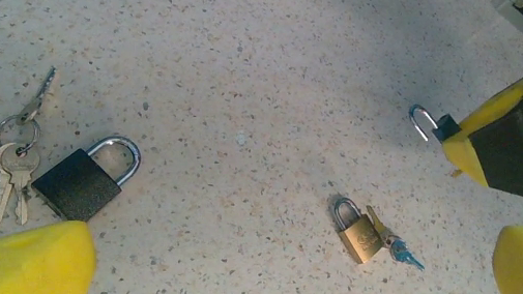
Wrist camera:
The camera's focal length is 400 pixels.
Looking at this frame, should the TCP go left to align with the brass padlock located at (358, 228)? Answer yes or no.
No.
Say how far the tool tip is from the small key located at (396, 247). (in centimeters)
22.0
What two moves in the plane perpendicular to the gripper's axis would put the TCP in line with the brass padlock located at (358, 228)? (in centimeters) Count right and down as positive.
(4.5, 12.7)
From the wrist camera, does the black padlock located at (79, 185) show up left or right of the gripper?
left
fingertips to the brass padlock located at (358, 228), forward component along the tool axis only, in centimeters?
13.5
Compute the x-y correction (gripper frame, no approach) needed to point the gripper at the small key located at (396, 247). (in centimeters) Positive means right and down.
(7.4, 15.2)
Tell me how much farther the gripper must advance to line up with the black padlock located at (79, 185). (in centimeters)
8.9
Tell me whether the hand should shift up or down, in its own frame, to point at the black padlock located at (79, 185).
down
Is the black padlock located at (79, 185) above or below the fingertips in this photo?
Above.
